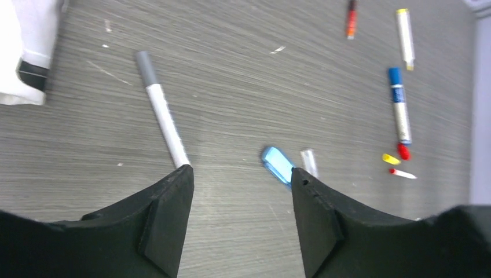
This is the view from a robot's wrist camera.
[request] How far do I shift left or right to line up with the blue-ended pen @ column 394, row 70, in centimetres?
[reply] 26.4 centimetres to the right
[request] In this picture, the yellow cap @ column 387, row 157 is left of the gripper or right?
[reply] right
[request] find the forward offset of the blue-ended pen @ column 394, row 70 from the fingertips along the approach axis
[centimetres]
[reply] approx. 29.0 centimetres
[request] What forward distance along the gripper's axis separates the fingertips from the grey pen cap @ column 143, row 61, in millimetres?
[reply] approx. 116 millimetres
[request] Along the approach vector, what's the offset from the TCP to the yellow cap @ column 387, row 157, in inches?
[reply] approx. 6.7 inches
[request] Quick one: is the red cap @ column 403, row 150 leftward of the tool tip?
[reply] no
